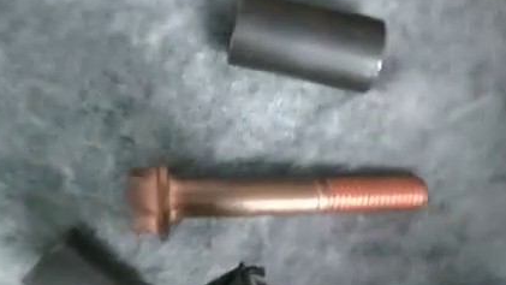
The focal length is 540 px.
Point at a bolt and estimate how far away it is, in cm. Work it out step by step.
Pixel: (275, 196)
Edge pixels: (129, 204), (414, 174)
Size in pixels = √((414 − 129)² + (204 − 174)²) = 287 px
Actual size ≈ 7.0 cm
Distance from the camera = focal length × actual size ÷ size in pixels = 540 × 7.0 ÷ 287 = 13.2 cm
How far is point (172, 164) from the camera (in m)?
0.13
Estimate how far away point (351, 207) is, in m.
0.13
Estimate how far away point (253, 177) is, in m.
0.13
